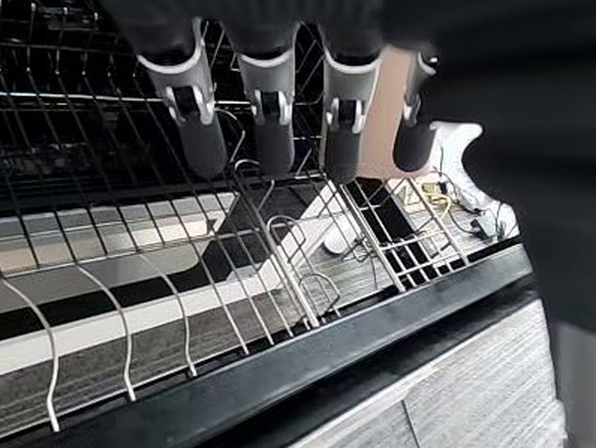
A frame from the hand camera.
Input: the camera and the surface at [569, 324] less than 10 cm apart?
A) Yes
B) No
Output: A)
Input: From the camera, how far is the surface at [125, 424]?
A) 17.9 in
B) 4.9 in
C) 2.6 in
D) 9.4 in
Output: B)
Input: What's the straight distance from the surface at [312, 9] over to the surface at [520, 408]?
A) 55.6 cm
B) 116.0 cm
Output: B)
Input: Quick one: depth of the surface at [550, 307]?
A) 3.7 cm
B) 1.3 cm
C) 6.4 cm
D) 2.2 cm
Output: C)
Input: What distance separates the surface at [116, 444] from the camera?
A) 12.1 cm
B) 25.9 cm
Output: A)
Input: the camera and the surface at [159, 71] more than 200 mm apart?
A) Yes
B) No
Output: B)
